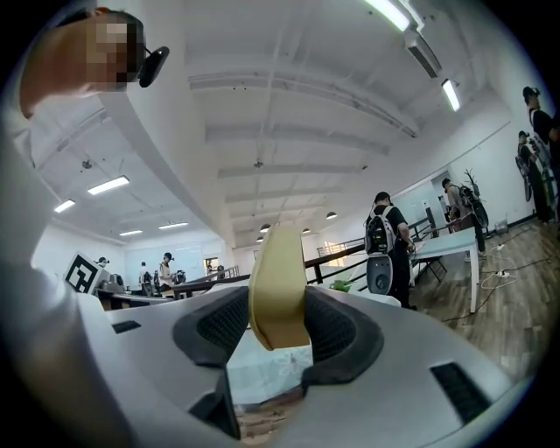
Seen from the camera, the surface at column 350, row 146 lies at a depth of 315.0 centimeters.
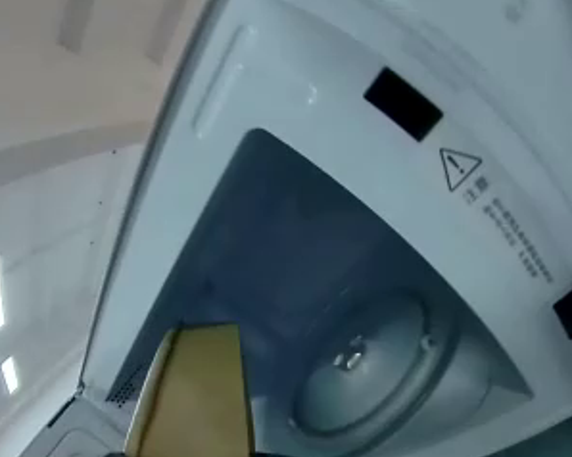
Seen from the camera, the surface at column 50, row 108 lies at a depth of 148.1 centimeters.
